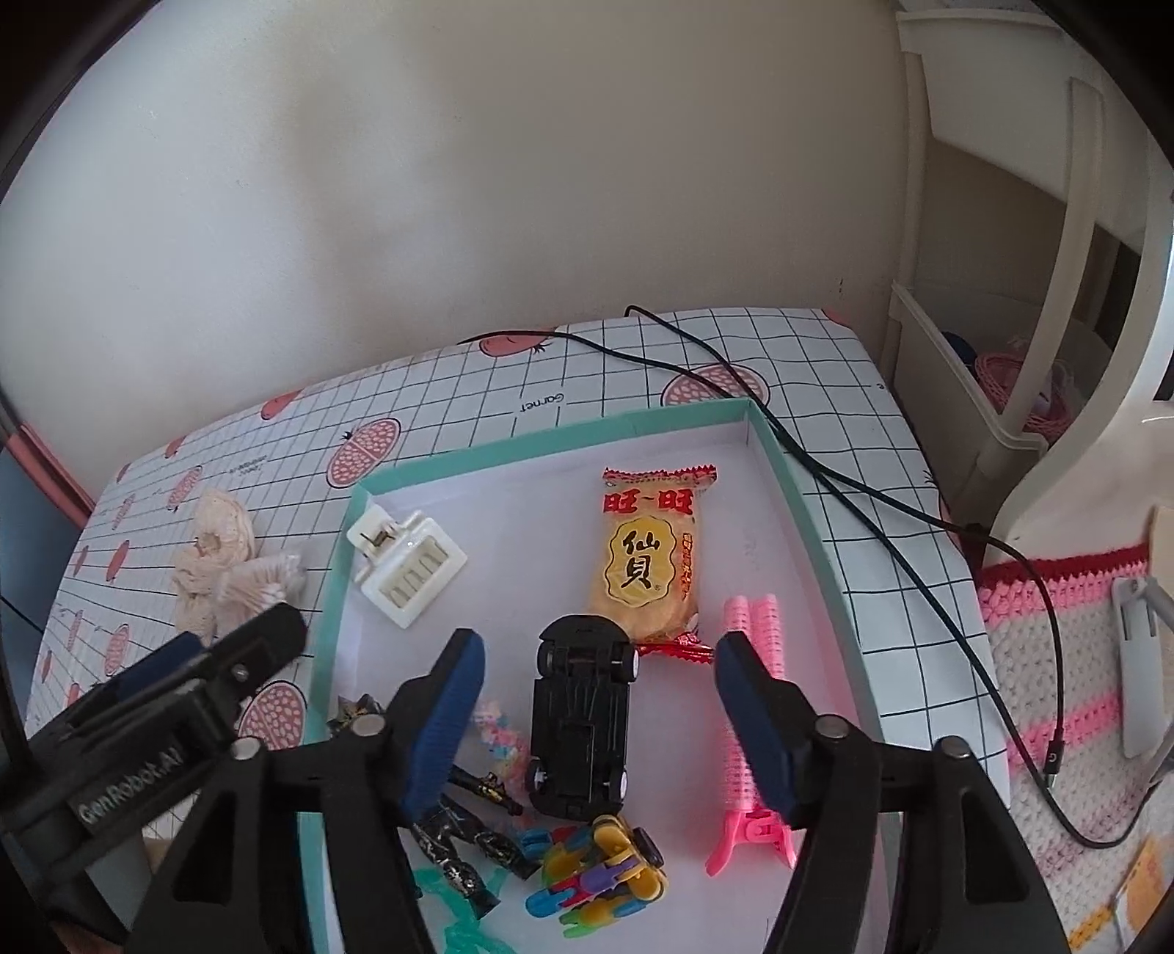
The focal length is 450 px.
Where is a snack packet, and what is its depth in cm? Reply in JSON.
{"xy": [642, 588], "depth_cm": 17.2}
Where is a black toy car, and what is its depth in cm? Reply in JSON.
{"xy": [577, 776], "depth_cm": 13.4}
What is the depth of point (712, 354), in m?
0.29
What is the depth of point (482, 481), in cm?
24.9
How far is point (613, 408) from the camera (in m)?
0.28
